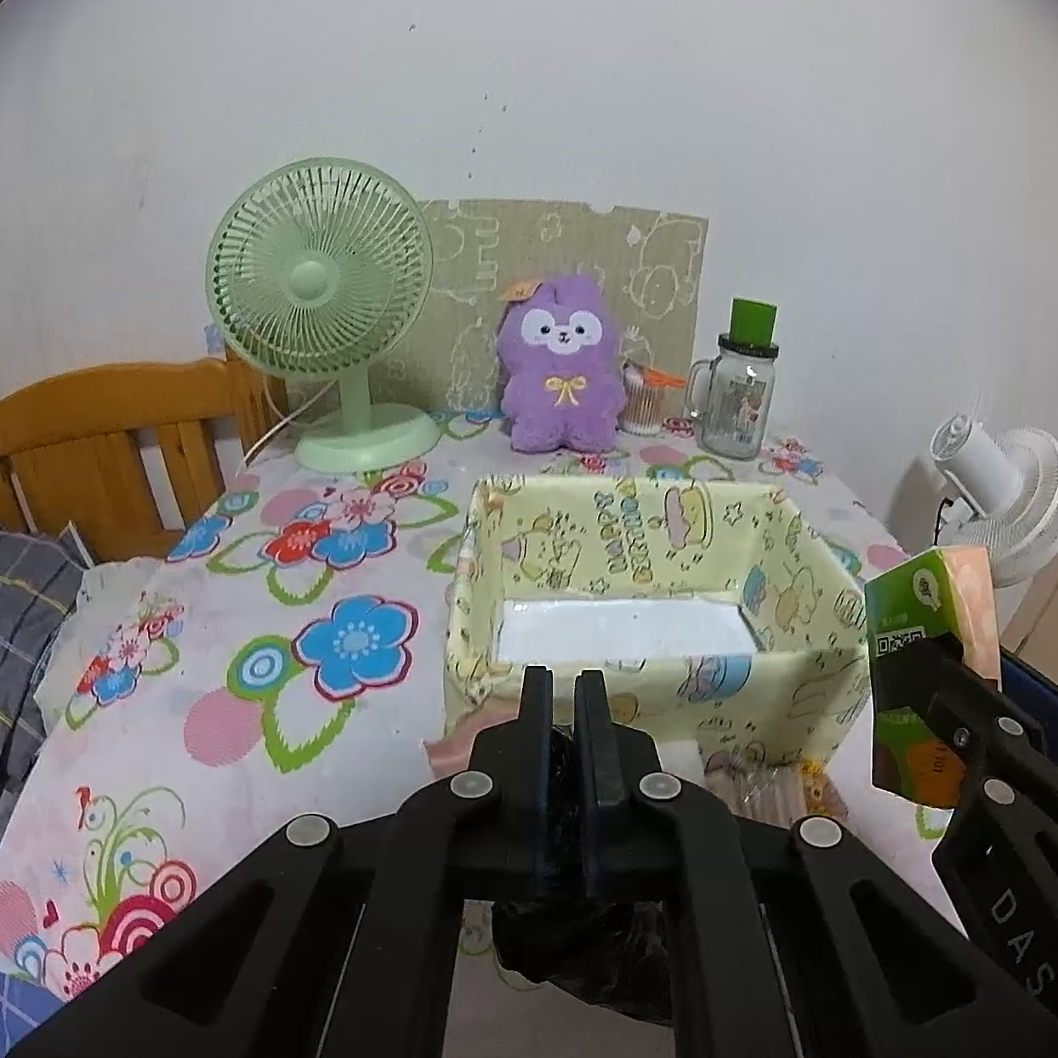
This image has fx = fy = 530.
1. Does the green desk fan need to be pushed right or left to be horizontally centred in the photo? Return JSON.
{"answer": "right"}
2. If the green desk fan were picked up and set down at the purple plush, which way would it have moved across the image: left or right? Return JSON.
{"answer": "right"}
3. If the gripper fingers can only open to 30 cm, is the purple plush too wide to fit between them? Return JSON.
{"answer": false}
4. Is the purple plush closer to the camera or farther from it than the green desk fan? Return JSON.
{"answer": "farther"}
